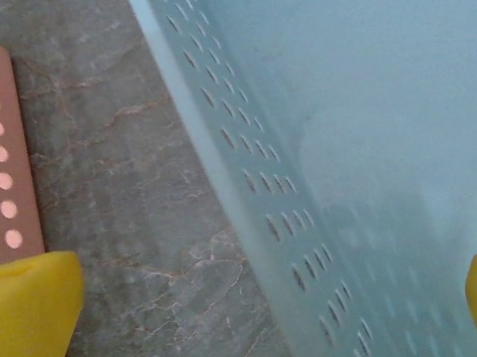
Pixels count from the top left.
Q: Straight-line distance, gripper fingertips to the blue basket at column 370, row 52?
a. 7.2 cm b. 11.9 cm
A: b
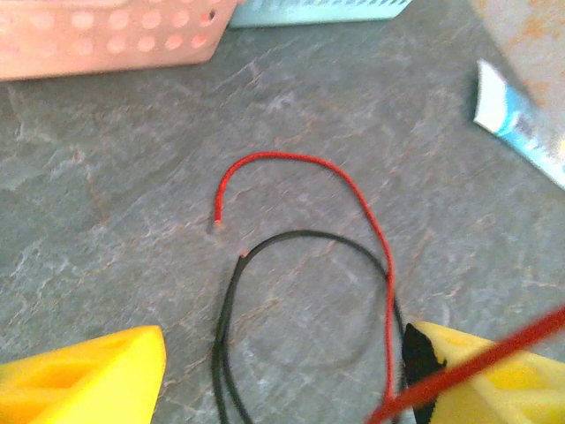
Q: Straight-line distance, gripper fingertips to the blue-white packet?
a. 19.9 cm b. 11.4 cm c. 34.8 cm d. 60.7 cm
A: c
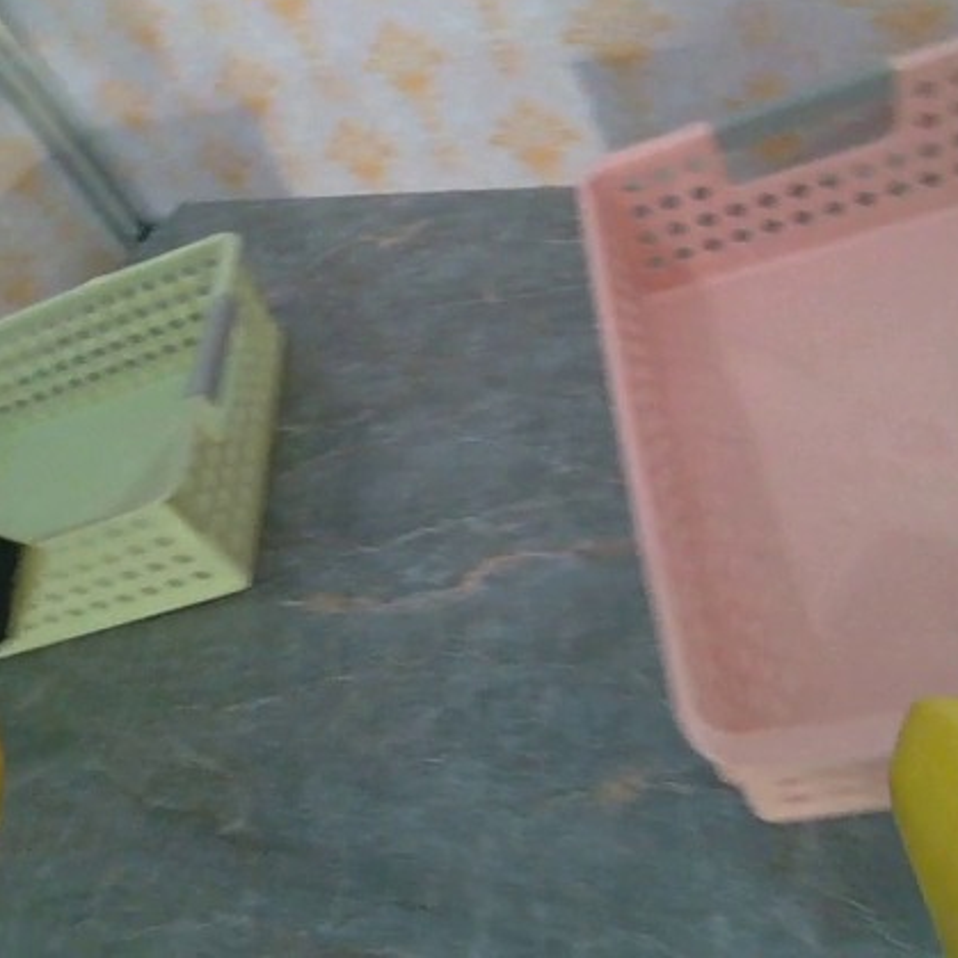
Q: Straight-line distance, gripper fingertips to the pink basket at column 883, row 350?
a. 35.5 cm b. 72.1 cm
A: a
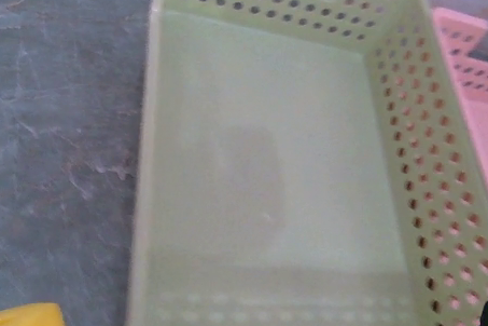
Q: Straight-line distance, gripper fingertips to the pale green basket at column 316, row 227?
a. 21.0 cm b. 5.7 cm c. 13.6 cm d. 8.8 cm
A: a
